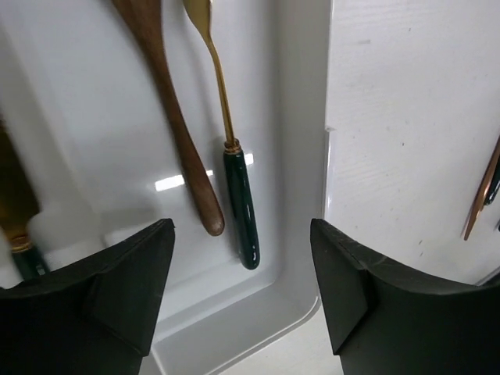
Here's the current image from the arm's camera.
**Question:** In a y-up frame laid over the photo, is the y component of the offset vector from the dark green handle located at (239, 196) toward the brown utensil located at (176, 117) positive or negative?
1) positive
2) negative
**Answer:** 1

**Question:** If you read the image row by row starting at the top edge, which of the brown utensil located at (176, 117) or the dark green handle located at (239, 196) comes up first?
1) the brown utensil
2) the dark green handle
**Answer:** 1

